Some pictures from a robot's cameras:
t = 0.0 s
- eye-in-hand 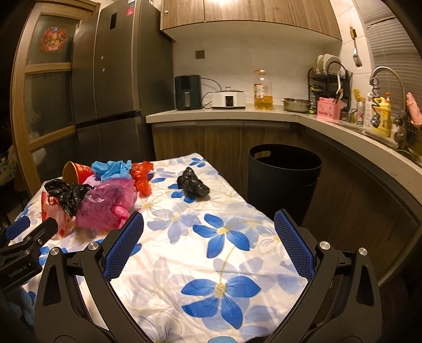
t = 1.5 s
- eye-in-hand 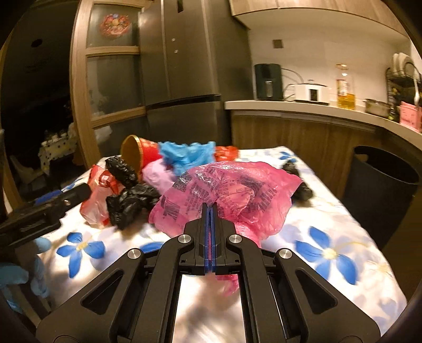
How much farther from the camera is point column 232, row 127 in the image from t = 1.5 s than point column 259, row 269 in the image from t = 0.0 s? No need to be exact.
82 cm.
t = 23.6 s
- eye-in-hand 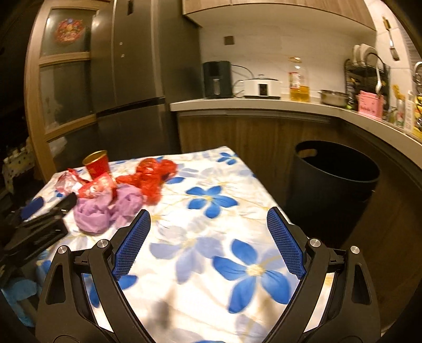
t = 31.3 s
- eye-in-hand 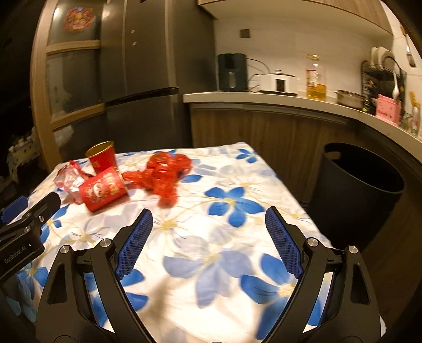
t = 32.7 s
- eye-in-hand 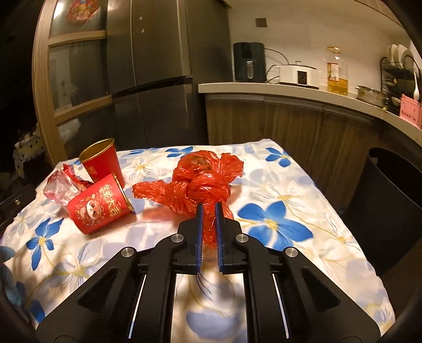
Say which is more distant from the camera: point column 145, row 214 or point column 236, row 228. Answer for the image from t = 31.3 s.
Point column 236, row 228.
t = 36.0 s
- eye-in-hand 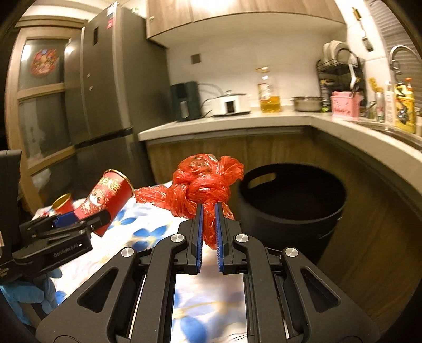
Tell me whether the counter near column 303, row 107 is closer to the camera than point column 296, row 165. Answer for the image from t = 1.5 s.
No.
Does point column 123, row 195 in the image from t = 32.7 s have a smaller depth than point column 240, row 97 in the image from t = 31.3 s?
Yes.
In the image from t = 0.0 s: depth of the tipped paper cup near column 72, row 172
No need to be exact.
28 cm.
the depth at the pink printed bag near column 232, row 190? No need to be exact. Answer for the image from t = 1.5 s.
12 cm.
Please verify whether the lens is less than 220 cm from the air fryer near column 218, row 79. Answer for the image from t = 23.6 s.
Yes.
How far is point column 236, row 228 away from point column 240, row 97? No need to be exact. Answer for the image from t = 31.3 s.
72 cm.
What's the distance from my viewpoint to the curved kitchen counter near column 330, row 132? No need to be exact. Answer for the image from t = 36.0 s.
46 cm.
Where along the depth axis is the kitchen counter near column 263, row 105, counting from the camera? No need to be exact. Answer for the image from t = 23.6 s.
75 cm.
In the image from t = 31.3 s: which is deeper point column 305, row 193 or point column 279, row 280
Point column 305, row 193.
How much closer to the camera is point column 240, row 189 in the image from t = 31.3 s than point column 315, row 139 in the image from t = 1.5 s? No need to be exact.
43 cm.
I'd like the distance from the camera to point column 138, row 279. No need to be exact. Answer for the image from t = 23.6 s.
15 cm.
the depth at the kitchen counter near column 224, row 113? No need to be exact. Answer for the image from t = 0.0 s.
91 cm.
